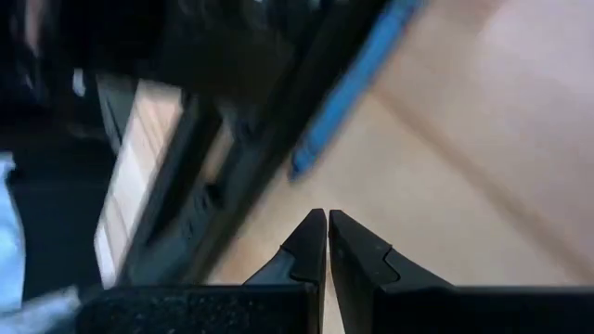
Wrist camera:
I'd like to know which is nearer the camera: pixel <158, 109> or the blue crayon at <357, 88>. blue crayon at <357, 88>
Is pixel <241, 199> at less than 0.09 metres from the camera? No
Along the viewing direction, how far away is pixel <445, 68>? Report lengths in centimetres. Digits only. 9.4
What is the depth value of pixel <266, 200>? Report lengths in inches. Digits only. 6.0
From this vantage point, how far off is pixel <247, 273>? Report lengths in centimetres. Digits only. 16.4
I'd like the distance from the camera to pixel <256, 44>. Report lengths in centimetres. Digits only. 9.0
